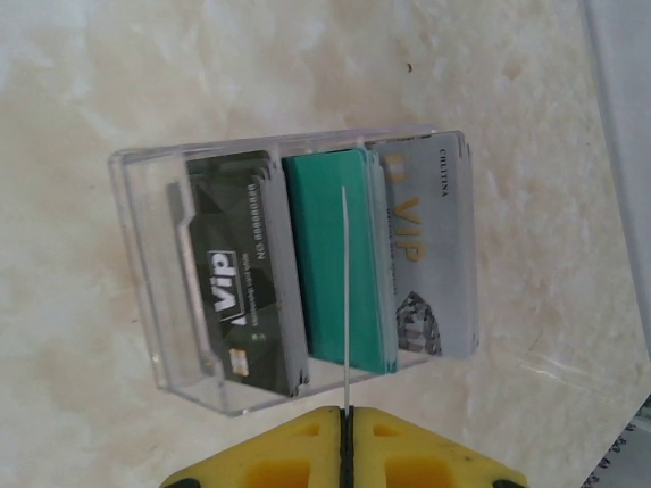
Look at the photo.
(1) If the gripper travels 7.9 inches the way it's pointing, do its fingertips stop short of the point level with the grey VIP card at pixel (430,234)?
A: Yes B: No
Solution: B
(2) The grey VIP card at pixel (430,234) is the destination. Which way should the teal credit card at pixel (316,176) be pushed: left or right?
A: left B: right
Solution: B
